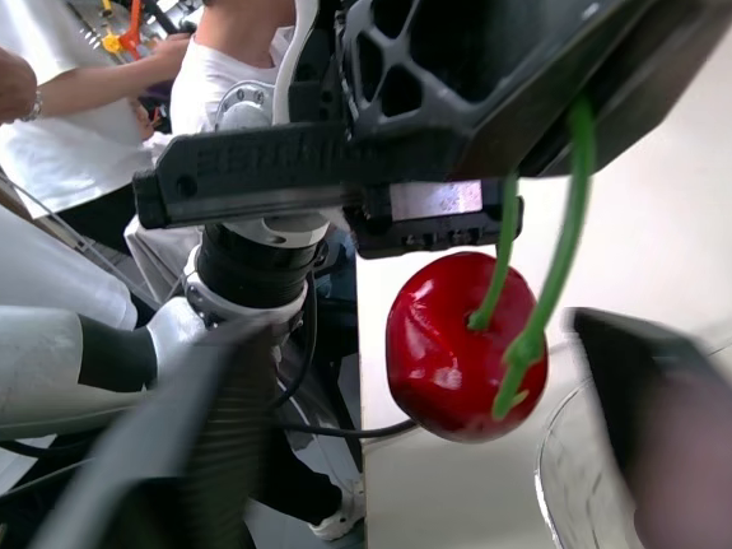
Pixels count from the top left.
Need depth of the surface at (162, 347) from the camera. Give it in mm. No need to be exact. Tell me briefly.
The camera is 296 mm from the surface at (162, 347).
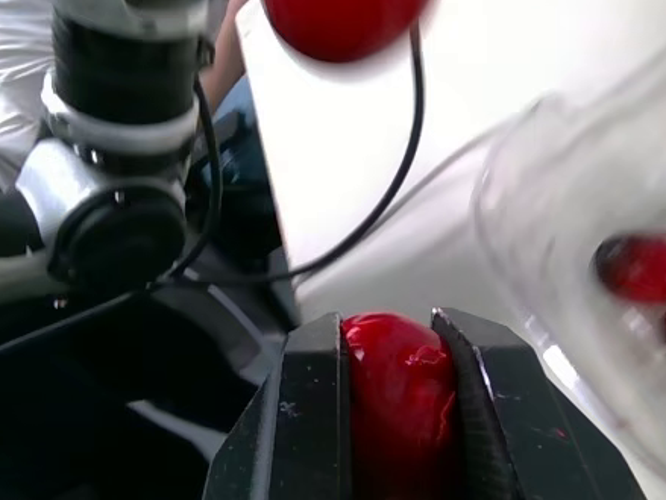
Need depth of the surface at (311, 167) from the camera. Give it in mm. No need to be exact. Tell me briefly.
The camera is 424 mm from the surface at (311, 167).
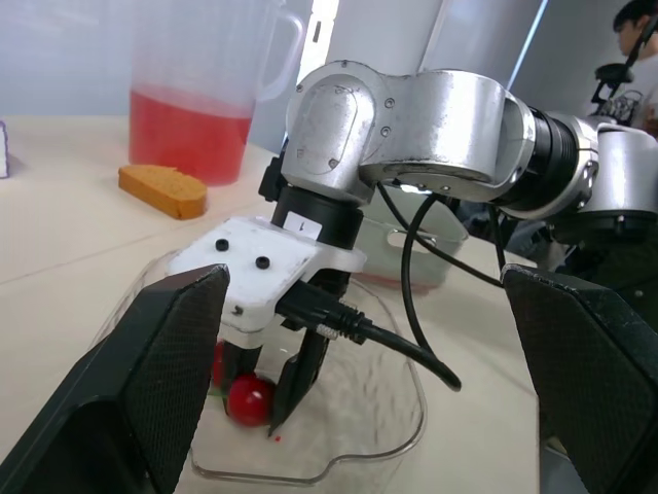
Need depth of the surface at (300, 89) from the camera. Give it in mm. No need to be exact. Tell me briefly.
The camera is 209 mm from the surface at (300, 89).
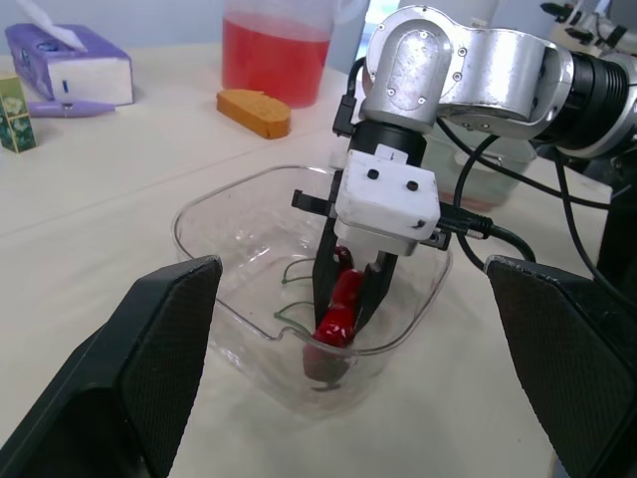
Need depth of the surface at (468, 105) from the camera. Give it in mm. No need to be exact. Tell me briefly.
The camera is 223 mm from the surface at (468, 105).
